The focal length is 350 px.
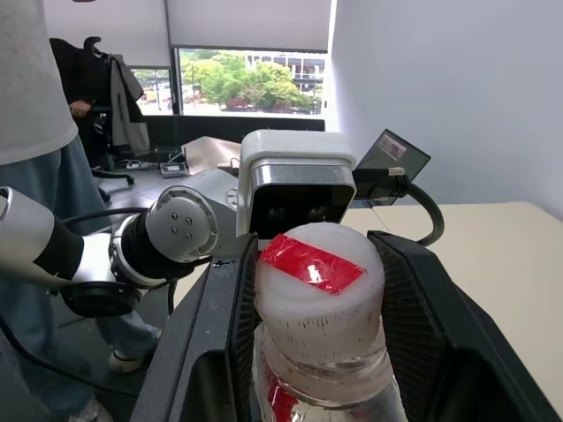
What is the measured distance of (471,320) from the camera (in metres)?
0.063

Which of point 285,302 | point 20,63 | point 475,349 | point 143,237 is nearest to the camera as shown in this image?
point 475,349

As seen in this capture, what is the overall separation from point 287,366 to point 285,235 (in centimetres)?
3.6

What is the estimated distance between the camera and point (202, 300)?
67mm

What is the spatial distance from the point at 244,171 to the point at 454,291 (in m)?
0.082

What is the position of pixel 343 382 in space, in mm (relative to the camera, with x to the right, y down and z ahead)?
(16, 46, 93)

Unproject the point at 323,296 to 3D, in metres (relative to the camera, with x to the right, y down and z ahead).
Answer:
(0.009, 0.020, 0.080)

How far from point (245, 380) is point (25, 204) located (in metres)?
0.251

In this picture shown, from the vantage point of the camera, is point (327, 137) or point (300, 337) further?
point (327, 137)

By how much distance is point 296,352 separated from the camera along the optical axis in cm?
9.4

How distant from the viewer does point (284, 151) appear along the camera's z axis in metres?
0.124

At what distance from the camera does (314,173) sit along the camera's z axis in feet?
0.404

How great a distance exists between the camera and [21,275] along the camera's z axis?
0.249 meters

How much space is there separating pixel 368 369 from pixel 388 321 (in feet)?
0.063

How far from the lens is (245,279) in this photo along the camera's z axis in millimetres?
73

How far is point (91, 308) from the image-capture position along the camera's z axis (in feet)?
0.911

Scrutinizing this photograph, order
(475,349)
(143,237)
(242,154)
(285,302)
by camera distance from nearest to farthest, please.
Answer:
(475,349), (285,302), (242,154), (143,237)

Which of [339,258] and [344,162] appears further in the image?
[344,162]

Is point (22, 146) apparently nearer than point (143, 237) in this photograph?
No

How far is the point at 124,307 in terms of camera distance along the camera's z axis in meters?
0.285

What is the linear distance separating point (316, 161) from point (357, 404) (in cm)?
7.9

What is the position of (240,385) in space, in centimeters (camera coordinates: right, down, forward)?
(-0.7, 3.1, 6.2)

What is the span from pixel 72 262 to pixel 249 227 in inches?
8.15
